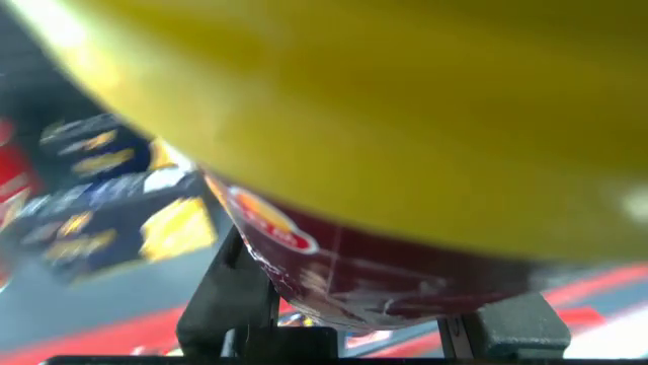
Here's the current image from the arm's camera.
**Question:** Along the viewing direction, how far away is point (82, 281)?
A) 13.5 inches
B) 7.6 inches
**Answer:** A

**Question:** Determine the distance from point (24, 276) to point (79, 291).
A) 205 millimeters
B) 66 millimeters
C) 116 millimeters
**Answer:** B

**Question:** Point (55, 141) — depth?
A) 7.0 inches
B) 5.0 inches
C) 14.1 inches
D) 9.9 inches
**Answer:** C

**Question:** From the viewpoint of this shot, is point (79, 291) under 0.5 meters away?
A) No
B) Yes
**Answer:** B

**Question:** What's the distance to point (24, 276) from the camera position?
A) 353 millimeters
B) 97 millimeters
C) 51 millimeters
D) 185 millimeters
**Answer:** A

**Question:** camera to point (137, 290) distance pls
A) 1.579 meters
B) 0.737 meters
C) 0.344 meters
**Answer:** C

